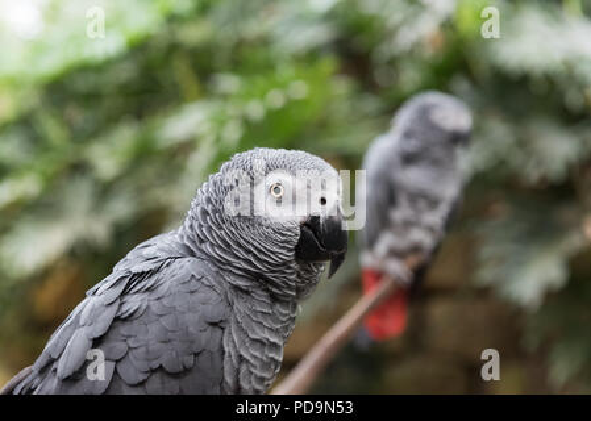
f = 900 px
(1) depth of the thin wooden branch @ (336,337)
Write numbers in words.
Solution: Seventy-three centimetres
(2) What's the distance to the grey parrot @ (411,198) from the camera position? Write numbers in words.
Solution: One hundred centimetres
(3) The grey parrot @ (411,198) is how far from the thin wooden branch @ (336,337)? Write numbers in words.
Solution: Thirty-one centimetres
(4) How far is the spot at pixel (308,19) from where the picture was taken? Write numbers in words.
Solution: One hundred eighteen centimetres
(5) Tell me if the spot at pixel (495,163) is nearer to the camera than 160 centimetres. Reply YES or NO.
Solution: YES
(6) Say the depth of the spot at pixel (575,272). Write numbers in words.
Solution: One hundred eleven centimetres
